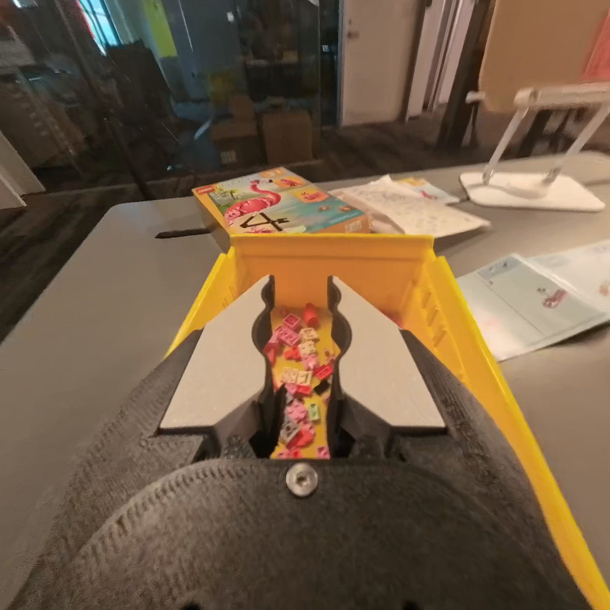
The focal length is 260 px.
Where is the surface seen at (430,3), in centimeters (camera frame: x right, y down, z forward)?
(138.4, -332.2, 281.9)

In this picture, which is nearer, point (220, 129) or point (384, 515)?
point (384, 515)

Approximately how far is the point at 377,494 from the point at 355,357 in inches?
1.56

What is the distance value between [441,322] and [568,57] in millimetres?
517

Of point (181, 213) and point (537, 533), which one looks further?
point (181, 213)

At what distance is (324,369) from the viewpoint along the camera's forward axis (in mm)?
265

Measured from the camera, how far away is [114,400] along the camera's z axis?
0.845 feet

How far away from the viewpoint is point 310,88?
337.1 centimetres

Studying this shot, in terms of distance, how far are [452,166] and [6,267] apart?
11.539 ft

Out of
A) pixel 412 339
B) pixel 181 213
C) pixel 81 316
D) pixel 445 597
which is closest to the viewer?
pixel 445 597

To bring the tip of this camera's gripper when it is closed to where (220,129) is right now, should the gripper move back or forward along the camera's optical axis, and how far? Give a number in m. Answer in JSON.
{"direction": "forward", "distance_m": 2.353}

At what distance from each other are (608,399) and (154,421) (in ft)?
1.218

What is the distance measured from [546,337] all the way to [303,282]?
280 millimetres

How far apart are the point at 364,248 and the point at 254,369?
0.756ft

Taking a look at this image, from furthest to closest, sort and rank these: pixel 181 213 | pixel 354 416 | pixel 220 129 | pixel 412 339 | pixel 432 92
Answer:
1. pixel 432 92
2. pixel 220 129
3. pixel 181 213
4. pixel 412 339
5. pixel 354 416

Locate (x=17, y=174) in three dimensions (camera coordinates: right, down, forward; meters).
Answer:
(-2.682, -1.216, 2.386)

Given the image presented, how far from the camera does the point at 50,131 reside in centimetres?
244.6

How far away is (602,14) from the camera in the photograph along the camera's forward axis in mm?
370

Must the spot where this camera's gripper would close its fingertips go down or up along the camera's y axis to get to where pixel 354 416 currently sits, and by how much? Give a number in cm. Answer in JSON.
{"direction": "down", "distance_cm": 4.6}

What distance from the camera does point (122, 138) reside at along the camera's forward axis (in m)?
0.611

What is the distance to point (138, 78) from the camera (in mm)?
2624

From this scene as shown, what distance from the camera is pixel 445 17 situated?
3.133 metres

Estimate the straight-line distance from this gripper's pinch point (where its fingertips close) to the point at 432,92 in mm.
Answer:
5068

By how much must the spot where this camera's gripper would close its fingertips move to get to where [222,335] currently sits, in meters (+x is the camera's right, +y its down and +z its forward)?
(-0.030, 0.026, -0.060)

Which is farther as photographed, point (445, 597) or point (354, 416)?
point (354, 416)

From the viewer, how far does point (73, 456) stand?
0.734 feet

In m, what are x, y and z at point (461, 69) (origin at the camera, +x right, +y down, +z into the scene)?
(1.415, -2.130, 2.314)
